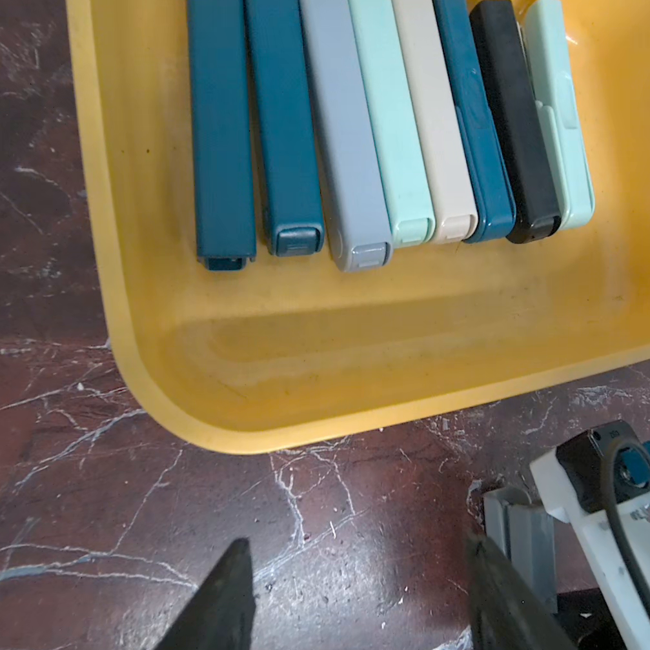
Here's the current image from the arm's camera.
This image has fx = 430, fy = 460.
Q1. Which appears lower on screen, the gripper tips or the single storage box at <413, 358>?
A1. The gripper tips.

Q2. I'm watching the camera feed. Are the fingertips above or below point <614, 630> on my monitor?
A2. Above.

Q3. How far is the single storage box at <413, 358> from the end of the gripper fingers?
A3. Approx. 0.172m.

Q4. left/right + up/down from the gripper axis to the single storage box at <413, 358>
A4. 0.033m right / 0.056m down.

